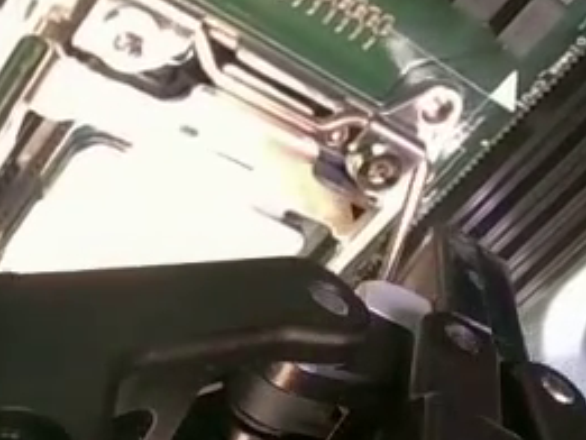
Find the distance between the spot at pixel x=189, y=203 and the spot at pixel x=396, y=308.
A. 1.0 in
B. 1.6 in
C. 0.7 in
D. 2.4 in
B
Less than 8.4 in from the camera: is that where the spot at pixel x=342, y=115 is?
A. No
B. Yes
B
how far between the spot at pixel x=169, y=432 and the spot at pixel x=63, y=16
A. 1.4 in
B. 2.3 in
B
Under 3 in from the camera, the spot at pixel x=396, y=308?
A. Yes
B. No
B
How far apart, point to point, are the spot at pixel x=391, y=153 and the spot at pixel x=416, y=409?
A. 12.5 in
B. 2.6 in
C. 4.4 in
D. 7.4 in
B
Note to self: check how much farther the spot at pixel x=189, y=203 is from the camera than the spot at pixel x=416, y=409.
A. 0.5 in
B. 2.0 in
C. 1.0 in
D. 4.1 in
B
